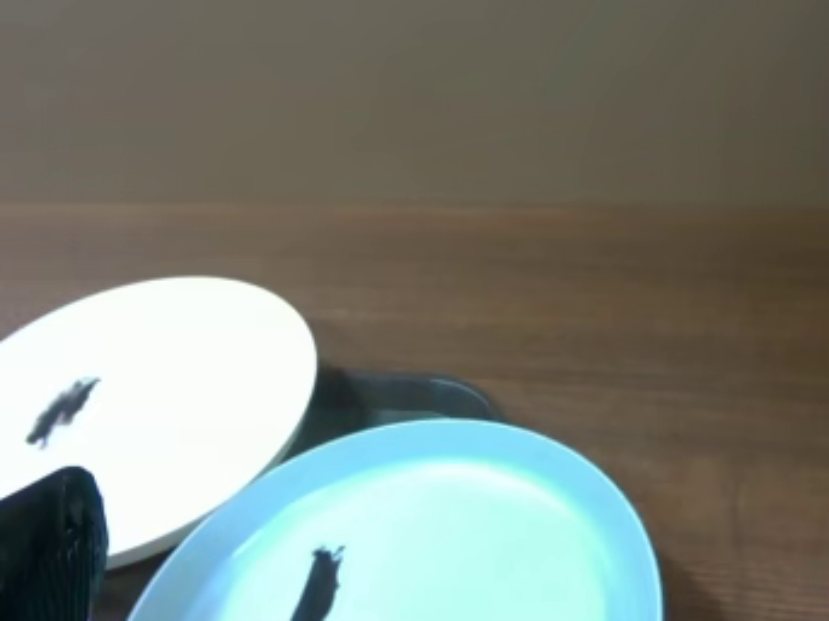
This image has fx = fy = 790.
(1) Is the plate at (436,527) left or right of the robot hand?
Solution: left
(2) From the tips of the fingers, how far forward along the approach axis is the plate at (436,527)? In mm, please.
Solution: 162mm
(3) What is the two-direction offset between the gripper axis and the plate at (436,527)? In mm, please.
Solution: 19mm to the left, 172mm down
